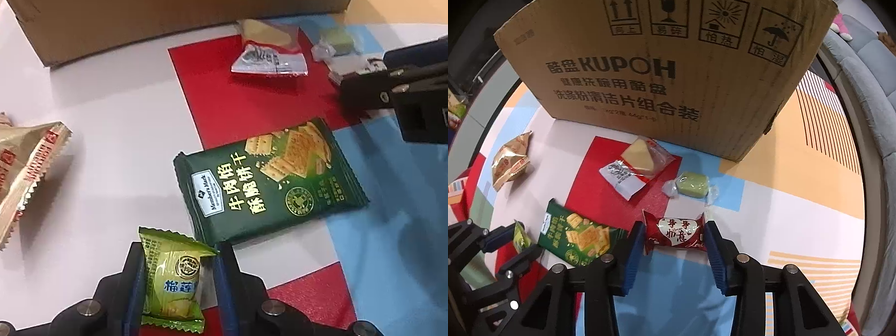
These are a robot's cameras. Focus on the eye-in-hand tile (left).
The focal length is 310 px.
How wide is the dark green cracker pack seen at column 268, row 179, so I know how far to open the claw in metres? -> roughly 0.05 m
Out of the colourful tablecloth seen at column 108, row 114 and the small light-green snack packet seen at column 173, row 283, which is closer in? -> the small light-green snack packet
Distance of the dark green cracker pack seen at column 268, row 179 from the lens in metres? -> roughly 0.14 m
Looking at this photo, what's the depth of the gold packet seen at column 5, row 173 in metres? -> roughly 0.12 m
